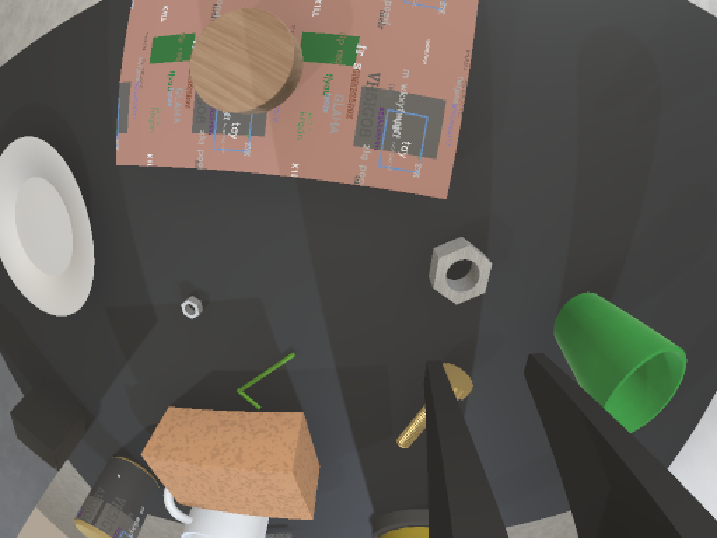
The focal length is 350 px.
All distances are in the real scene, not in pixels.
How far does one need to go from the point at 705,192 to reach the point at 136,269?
44.9 centimetres

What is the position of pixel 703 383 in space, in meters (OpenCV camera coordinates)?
(0.426, 0.141, 0.258)

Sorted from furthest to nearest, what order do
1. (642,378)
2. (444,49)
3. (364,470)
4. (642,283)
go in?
(364,470) > (642,283) > (642,378) > (444,49)

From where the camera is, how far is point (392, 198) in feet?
0.631

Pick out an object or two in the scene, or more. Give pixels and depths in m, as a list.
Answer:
- cylinder [245,62]: 0.115 m
- book [340,104]: 0.141 m
- box [237,461]: 0.210 m
- cup [615,355]: 0.149 m
- nut [465,283]: 0.202 m
- hex key [261,377]: 0.241 m

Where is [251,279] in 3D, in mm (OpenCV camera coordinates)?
(-68, 7, 213)

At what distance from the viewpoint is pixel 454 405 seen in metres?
0.082

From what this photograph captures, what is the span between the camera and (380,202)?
0.193 m

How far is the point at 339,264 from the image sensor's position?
0.683ft

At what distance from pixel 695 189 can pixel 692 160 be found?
2.5 cm

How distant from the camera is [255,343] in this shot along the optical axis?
0.763 ft

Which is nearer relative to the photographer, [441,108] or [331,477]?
[441,108]

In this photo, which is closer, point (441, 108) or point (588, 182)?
point (441, 108)

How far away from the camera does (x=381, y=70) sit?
5.30 inches

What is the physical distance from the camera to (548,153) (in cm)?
17.8

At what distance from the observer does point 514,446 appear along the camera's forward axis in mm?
275

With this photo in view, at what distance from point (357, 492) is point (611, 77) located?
0.413 m

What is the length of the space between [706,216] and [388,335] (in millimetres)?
291
